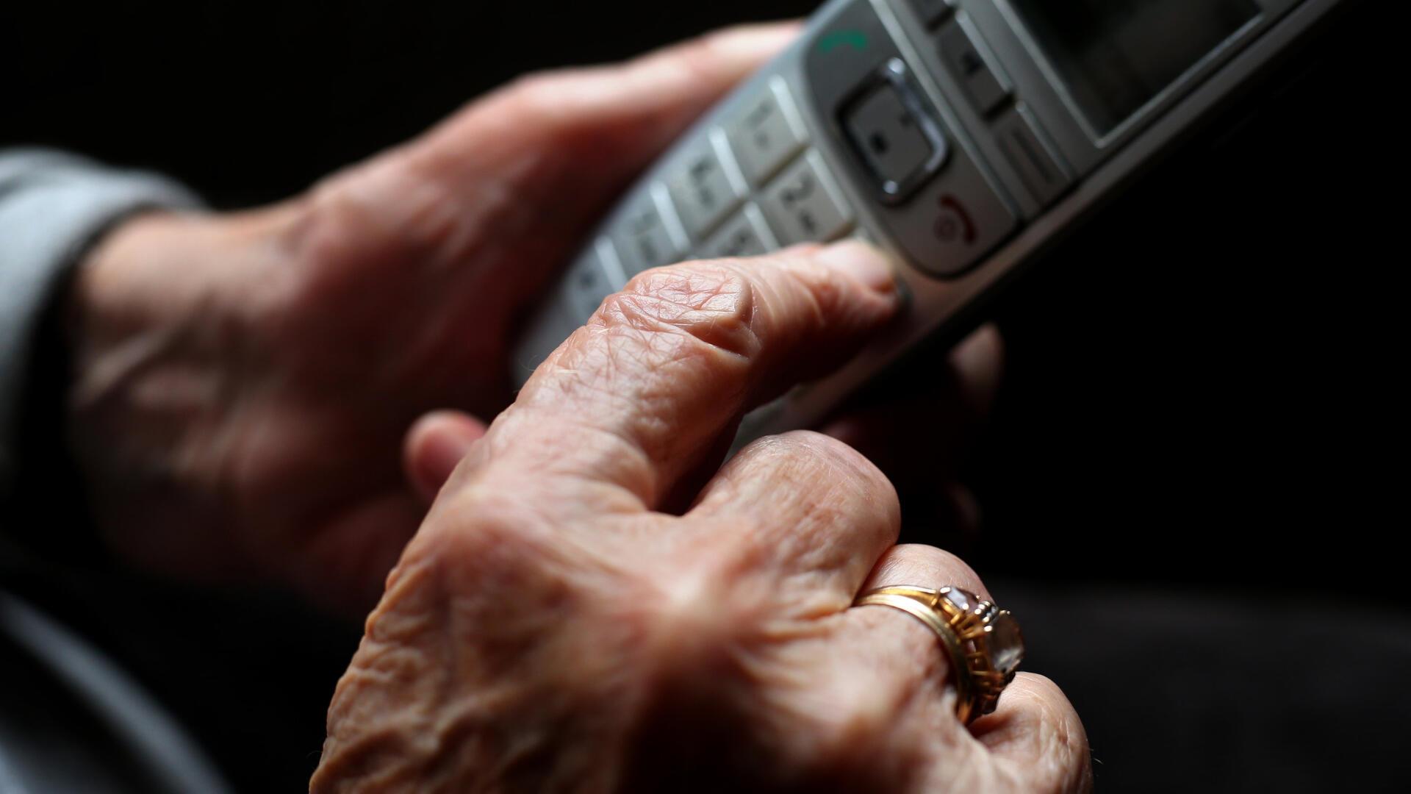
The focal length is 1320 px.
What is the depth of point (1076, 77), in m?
0.21
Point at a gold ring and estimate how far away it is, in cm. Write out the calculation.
Pixel: (963, 640)
Opposite edges: (892, 587), (1007, 684)
Apparent size = sqrt((1007 - 892)^2 + (684 - 587)^2) = 150 px
Physical size ≈ 1.9 cm
Depth = focal length * physical size / apparent size = 1320 * 1.9 / 150 = 16.7 cm
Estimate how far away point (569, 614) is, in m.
0.15
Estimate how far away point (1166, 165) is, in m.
0.20
